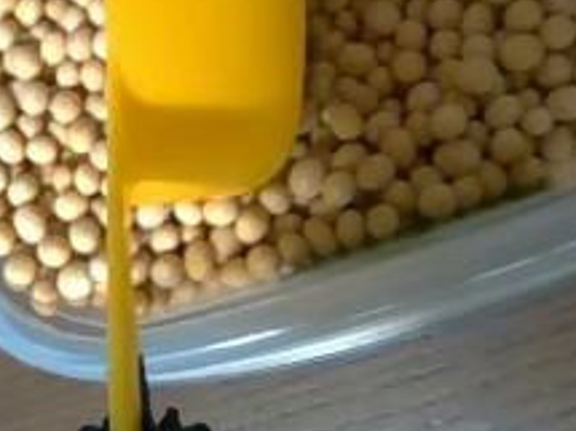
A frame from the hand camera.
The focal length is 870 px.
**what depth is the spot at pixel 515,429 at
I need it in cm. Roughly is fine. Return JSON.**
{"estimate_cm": 21}

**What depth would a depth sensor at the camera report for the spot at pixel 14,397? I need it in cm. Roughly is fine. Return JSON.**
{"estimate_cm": 24}

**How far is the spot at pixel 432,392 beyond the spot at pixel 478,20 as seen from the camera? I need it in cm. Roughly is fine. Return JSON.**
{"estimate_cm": 4}

